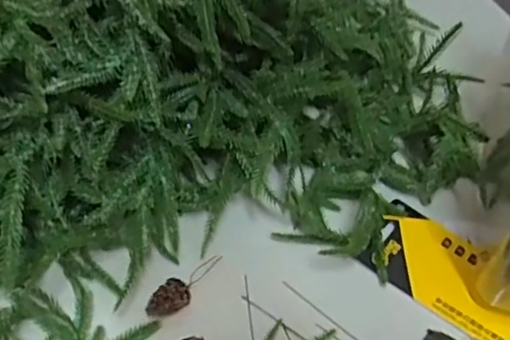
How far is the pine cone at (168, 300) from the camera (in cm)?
43.7
